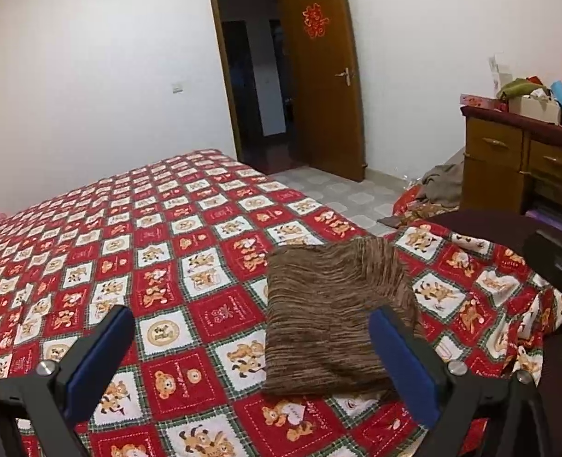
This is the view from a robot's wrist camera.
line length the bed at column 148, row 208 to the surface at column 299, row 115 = 2.41 meters.
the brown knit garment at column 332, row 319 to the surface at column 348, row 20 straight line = 2.40 meters.
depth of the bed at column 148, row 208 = 0.81 meters.
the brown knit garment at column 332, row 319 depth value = 0.33 meters.
